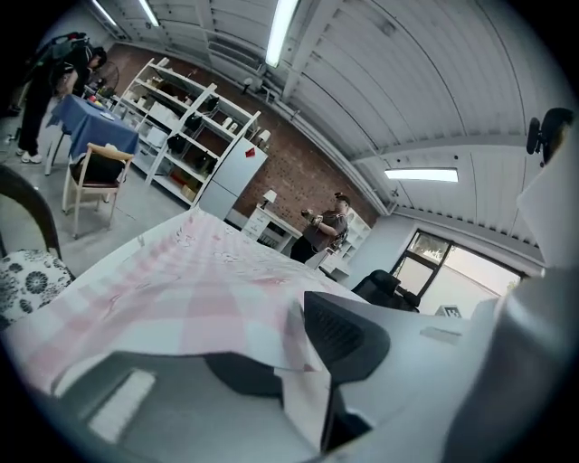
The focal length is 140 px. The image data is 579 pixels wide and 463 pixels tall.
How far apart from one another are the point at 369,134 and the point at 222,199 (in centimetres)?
269.1

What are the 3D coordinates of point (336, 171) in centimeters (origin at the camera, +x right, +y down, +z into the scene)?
(109.1, -132.5, 296.7)

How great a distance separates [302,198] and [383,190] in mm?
2135

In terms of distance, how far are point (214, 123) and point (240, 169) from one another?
0.854m

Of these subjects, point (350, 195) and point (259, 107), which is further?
point (350, 195)

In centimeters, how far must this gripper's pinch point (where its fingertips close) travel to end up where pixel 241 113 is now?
259.4

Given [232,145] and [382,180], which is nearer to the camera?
[232,145]

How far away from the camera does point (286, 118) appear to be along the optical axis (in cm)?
224.6

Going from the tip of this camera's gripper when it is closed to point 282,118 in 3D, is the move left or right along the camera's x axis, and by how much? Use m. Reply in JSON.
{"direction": "left", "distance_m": 0.165}

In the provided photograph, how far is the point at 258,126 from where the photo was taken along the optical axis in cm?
232.1

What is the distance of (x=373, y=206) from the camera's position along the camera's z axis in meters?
3.472

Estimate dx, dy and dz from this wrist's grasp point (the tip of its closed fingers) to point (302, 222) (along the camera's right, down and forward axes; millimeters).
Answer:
(275, -168, 3007)

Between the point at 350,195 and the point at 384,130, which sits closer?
the point at 384,130

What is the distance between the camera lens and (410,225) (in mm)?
2712

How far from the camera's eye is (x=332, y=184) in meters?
3.023

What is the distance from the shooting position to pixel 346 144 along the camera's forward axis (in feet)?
8.173

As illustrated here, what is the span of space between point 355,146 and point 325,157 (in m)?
0.695

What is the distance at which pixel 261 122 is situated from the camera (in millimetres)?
2315

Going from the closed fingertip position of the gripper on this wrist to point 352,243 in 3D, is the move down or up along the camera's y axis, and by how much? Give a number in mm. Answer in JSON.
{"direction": "down", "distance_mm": 359}

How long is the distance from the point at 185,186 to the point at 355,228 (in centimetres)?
366.0

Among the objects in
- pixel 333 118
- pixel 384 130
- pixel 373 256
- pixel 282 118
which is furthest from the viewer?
pixel 373 256

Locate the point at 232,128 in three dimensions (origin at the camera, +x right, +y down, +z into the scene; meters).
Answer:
(-0.918, -1.565, 1.778)

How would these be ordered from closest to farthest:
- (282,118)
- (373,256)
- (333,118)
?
1. (333,118)
2. (282,118)
3. (373,256)

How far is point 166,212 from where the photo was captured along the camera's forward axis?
4.814 ft

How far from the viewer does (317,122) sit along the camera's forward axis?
2.404 meters

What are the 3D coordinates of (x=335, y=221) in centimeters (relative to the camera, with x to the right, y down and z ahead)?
(60.6, -9.2, 179.0)

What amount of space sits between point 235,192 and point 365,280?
2.153m
